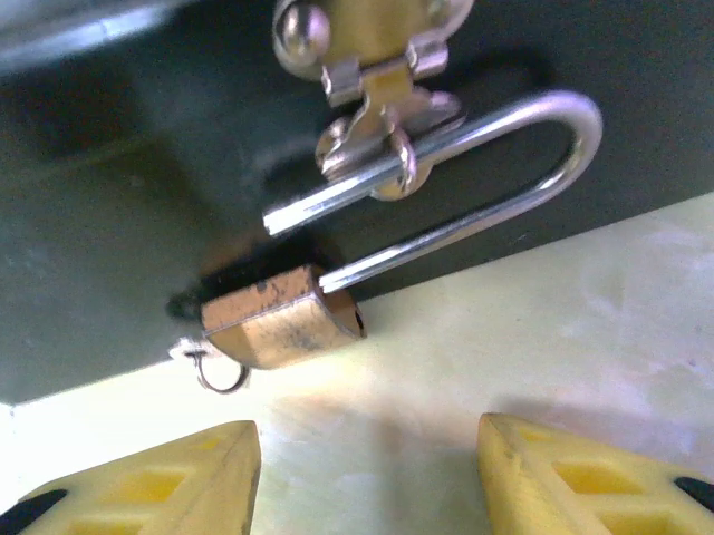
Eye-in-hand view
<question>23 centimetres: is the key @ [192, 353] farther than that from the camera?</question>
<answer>no</answer>
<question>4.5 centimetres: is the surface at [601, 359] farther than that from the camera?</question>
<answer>yes</answer>
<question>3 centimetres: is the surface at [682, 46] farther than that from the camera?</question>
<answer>yes</answer>
